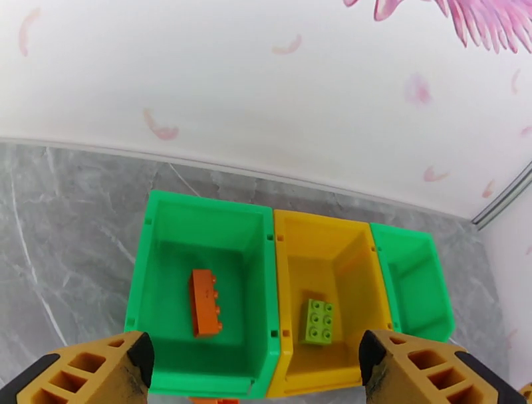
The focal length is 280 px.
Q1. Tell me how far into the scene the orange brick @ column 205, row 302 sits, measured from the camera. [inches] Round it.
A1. 10

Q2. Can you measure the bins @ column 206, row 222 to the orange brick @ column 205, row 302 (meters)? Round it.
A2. 0.08

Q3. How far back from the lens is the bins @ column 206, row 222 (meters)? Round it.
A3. 0.28

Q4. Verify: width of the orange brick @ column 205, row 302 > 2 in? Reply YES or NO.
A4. NO

